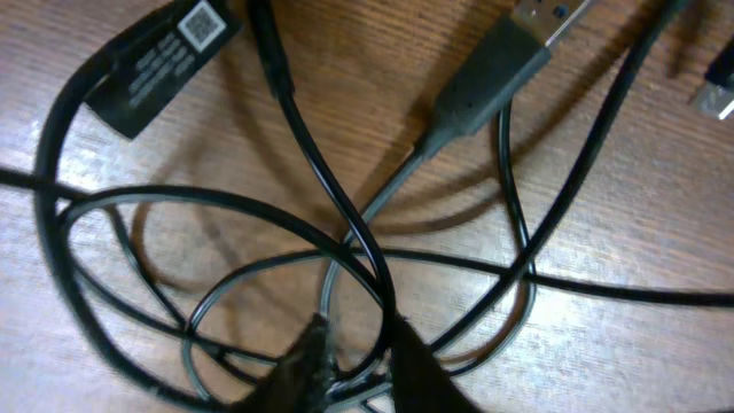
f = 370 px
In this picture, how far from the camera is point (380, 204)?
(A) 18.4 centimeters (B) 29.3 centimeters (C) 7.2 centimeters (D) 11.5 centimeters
D
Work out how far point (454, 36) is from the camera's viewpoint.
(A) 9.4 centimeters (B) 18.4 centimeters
A
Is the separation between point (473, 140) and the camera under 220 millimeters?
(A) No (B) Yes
B
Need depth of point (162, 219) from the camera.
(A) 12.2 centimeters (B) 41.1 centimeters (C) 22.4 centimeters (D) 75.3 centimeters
A
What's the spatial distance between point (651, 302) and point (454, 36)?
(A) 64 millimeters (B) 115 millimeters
B
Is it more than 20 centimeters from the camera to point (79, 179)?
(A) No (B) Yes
A
